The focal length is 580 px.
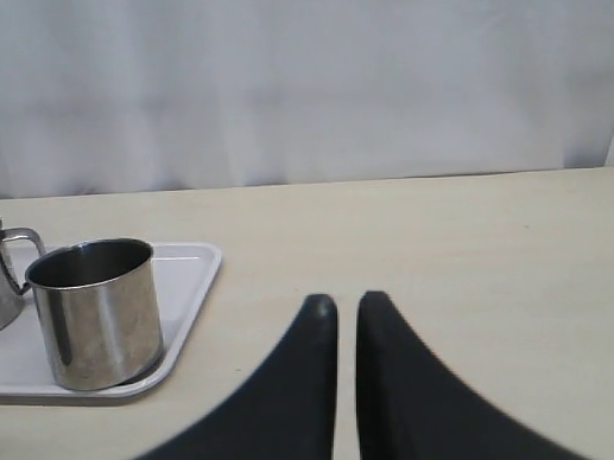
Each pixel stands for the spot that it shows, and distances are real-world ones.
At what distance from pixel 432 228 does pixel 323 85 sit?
205 millimetres

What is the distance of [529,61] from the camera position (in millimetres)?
640

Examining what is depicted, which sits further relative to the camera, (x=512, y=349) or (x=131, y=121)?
(x=131, y=121)

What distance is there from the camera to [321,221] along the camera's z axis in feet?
2.07

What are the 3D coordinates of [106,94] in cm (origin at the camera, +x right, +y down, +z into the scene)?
(-22.8, -15.5, 67.0)

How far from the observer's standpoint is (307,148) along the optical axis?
0.70 meters

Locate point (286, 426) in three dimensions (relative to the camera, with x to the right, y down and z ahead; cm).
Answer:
(-0.2, 2.3, 7.0)

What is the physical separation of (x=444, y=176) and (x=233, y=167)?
260 mm

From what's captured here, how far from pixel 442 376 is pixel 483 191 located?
0.62m

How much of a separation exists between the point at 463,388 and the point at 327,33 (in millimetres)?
596

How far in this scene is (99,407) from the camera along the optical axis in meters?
0.41

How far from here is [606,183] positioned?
667 millimetres

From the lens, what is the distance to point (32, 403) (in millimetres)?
424

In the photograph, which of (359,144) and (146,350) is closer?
(146,350)

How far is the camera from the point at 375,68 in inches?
25.47

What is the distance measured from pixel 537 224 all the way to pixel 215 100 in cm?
37.8

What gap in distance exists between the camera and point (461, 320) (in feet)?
1.52

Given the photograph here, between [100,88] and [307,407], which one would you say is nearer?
[307,407]

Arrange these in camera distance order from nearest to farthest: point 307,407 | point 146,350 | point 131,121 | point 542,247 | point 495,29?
point 307,407, point 146,350, point 542,247, point 495,29, point 131,121

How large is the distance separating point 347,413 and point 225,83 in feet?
1.35

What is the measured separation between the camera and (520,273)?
51.8 centimetres

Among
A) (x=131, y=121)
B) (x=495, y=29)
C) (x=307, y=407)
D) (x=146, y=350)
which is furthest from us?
(x=131, y=121)

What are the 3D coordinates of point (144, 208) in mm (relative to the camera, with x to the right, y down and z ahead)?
(-189, -26, 691)
